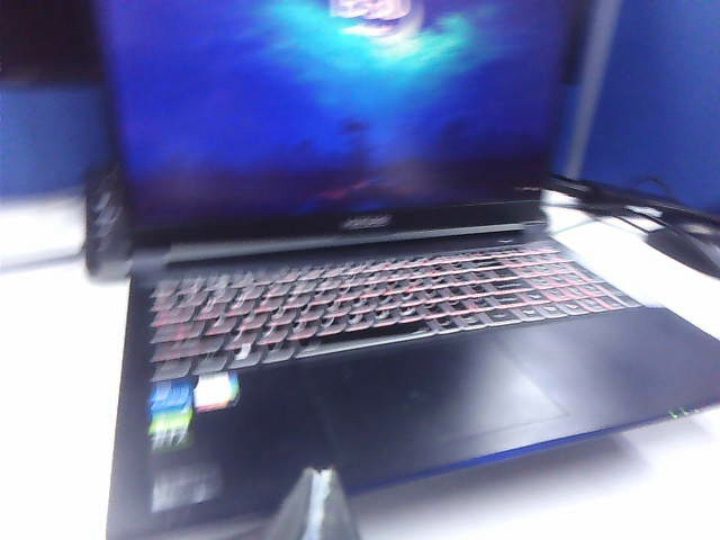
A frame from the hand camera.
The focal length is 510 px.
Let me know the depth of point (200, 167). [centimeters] I'd estimate 36.3 cm.
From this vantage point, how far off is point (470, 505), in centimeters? Roughly 24.0 cm.
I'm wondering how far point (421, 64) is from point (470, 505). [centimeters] I'd say 30.8 cm.
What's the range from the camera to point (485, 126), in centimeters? 43.1 cm from the camera.
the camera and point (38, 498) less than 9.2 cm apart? no
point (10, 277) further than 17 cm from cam yes
